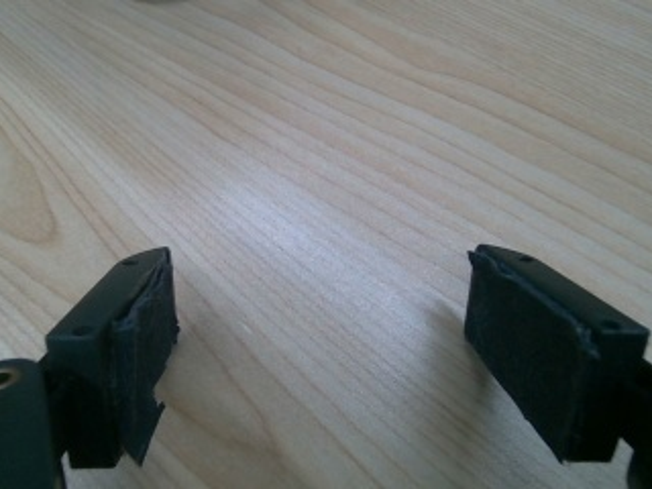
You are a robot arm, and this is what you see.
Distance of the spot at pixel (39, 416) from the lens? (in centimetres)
Roughly 5.1 centimetres from the viewpoint.
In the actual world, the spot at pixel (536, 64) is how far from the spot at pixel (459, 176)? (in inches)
It's about 2.5 inches.
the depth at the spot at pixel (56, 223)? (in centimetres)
It's 11.3 centimetres away.
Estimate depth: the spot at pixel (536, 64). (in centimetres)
About 16.1 centimetres from the camera.
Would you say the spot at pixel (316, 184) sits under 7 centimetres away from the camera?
no
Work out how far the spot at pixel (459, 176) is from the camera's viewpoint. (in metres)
Its depth is about 0.133 metres.
